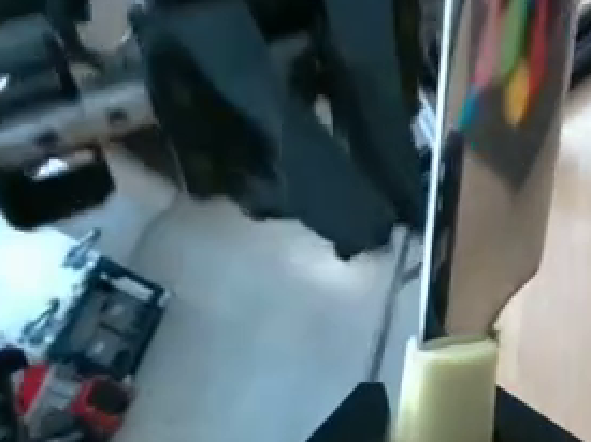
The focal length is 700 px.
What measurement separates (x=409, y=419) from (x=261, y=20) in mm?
144

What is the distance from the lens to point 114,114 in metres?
0.197

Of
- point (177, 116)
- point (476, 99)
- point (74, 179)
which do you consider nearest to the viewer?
point (476, 99)

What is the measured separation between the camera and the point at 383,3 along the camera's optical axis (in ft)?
0.635

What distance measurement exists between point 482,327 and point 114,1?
0.214 metres

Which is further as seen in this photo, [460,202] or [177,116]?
[177,116]

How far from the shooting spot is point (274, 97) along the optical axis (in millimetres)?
181

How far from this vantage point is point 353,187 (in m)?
0.169

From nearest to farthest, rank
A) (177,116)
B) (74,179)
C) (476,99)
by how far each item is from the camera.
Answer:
(476,99)
(177,116)
(74,179)

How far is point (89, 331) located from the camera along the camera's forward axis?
5428 mm

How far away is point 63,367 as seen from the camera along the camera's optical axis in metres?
5.358

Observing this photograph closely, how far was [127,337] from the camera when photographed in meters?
5.408

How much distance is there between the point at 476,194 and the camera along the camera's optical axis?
81 millimetres

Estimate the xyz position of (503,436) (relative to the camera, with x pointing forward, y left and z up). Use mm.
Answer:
(80, -25, -26)

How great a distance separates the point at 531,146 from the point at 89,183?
0.157 metres

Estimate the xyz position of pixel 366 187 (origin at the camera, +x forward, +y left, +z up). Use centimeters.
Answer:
(17.0, -1.8, 0.8)

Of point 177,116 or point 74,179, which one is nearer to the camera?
point 177,116

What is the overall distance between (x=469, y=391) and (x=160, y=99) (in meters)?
0.127

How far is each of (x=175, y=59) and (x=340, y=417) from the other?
0.119 m

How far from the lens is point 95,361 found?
5335mm

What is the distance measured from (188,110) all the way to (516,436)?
0.422 feet

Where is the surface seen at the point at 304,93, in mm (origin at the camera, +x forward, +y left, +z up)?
(206, -3, 36)
